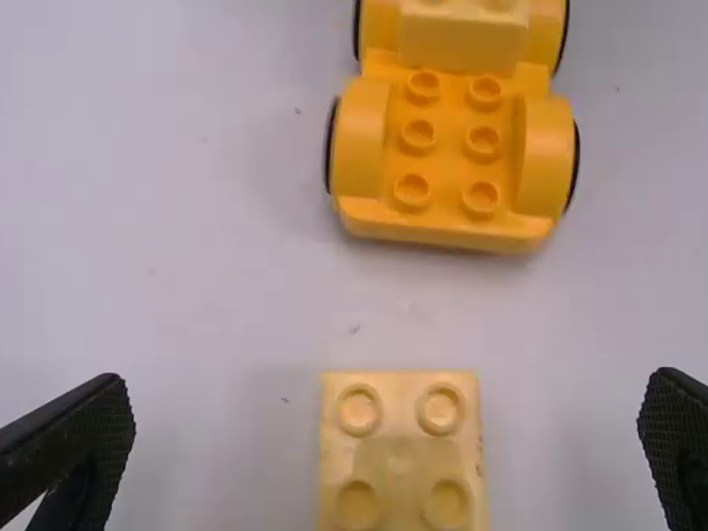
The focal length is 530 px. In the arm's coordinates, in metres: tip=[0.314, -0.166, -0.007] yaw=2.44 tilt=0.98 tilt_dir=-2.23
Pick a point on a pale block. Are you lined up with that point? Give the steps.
Pale block: at (464, 2)
Where the gripper would land if lowered straight down: (392, 413)
Error right in the picture ≈ 0.020 m
Error up in the picture ≈ 0.093 m
Picture right, in the arm's axes = (cos(yaw), sin(yaw)) = (cos(2.44), sin(2.44)) = (-0.764, 0.645)
Picture up, in the arm's axes = (-sin(yaw), cos(yaw)) = (-0.645, -0.764)
Move = error right × picture right + error up × picture up = 0.020 × (-0.764, 0.645) + 0.093 × (-0.645, -0.764) = (-0.075, -0.058) m
Target = tip + move = (0.314, -0.166) + (-0.075, -0.058) = (0.239, -0.224) m
Length of the move = √((-0.075)² + (-0.058)²) = 0.095 m
Lined up (within 0.02 m)? 0.095 ≥ 0.02, so no
